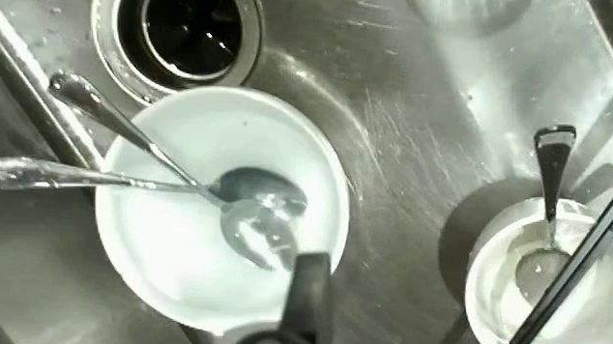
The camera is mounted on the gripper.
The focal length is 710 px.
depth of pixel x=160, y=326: 0.533 m
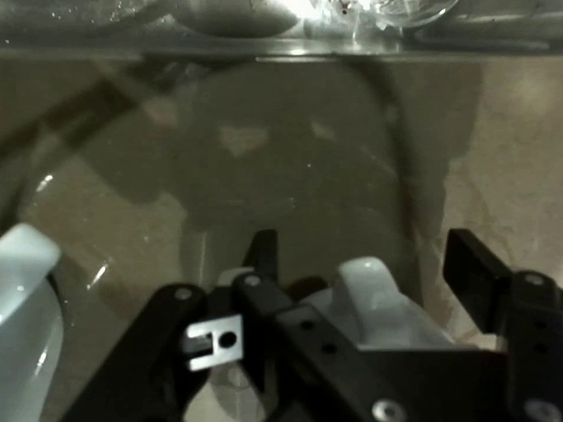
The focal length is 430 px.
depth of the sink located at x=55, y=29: 0.292 m
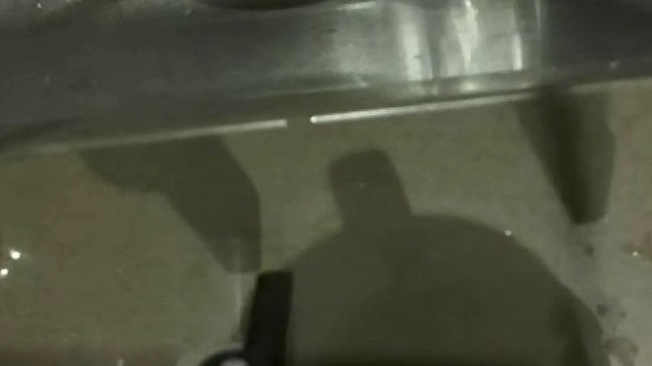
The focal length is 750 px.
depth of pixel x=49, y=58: 0.320 m
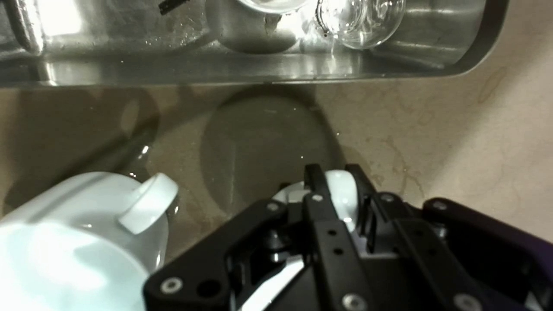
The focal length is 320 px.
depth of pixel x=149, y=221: 0.153 m
